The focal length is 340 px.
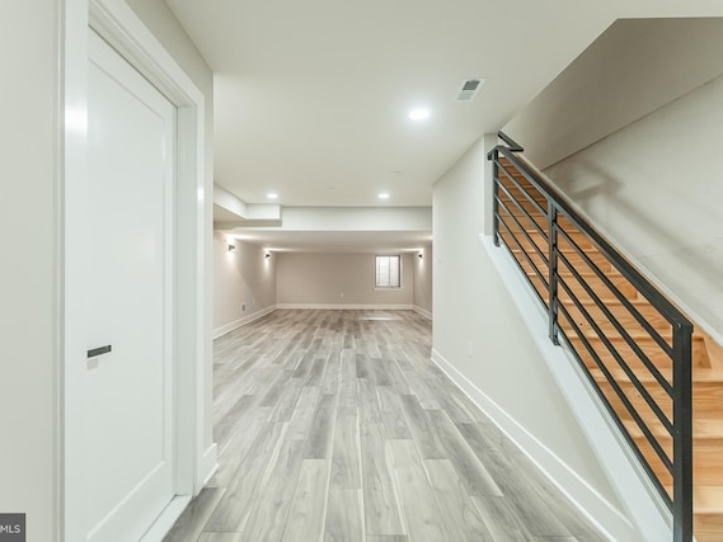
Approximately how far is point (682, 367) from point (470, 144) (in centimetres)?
256

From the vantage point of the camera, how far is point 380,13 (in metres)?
1.61

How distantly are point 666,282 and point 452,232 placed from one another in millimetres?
1904

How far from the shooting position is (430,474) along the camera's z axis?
6.52 feet

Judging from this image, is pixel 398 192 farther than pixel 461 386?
Yes

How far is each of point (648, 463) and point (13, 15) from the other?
8.44ft

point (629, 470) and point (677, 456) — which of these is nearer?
point (677, 456)

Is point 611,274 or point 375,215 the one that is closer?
point 611,274

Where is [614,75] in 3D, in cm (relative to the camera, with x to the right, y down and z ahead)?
(196, -153, 279)

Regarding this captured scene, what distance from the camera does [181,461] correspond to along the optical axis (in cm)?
172

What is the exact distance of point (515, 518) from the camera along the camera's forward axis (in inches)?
64.6

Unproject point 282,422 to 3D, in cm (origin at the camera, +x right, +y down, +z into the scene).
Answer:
(-63, 119, 268)

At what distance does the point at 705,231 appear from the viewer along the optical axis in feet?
6.69

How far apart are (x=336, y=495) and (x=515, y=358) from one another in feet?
4.85

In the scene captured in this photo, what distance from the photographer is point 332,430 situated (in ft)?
8.32

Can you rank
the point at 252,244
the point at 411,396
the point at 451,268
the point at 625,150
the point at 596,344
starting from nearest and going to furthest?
the point at 596,344
the point at 625,150
the point at 411,396
the point at 451,268
the point at 252,244

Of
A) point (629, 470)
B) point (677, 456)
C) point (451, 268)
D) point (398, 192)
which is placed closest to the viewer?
point (677, 456)

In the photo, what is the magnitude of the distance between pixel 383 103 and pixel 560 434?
93.0 inches

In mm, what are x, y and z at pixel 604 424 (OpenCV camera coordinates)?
(1121, 714, 1659)

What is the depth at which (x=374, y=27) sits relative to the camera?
5.59ft

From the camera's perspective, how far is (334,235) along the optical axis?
7.10m

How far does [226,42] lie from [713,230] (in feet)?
9.28

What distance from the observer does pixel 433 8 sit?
1.59m
